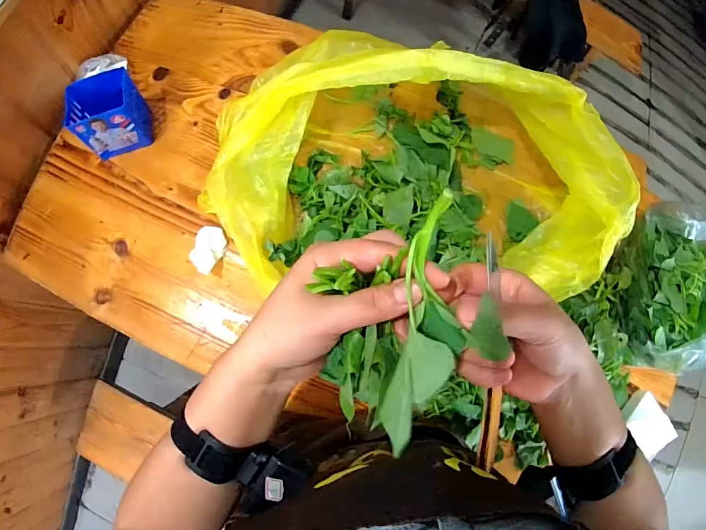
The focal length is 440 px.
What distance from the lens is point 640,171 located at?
3.329 feet

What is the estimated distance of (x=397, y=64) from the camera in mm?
465

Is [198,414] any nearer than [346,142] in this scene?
Yes

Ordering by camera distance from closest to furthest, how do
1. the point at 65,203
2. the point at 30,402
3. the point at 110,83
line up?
the point at 110,83
the point at 65,203
the point at 30,402

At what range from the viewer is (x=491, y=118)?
658mm

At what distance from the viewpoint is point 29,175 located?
1.875 feet

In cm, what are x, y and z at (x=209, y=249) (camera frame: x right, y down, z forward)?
(-19.6, -2.2, 57.5)

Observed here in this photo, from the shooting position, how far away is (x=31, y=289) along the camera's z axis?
0.742 m

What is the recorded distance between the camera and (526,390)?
0.295 m

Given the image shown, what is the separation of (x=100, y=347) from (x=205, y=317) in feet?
2.308

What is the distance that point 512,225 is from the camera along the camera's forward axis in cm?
62.6

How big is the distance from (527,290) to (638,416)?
1.602 feet

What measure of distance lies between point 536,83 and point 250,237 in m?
0.410

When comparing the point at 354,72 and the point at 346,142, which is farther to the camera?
the point at 346,142

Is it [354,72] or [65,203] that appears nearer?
[354,72]

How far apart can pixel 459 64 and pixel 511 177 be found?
9.32 inches

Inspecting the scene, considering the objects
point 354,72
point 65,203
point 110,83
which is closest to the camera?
point 354,72

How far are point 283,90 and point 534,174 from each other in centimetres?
42.5

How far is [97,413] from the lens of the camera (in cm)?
84.2

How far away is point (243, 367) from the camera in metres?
0.271

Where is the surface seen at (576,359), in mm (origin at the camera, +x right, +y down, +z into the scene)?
(160, 67, 276)

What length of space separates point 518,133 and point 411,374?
22.54 inches

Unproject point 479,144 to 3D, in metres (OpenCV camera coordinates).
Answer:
(0.202, -0.193, 0.657)
